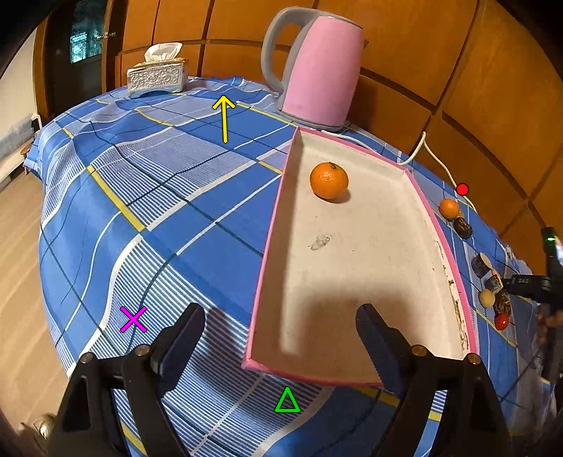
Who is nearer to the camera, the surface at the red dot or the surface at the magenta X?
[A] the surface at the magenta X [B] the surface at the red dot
A
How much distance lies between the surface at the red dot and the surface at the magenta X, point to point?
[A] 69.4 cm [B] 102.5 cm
A
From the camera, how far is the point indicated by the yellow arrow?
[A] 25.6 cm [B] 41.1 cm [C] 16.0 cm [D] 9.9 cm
B
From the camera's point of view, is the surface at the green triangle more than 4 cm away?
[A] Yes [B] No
A
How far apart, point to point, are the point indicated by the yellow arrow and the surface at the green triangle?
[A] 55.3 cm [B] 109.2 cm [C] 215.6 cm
A
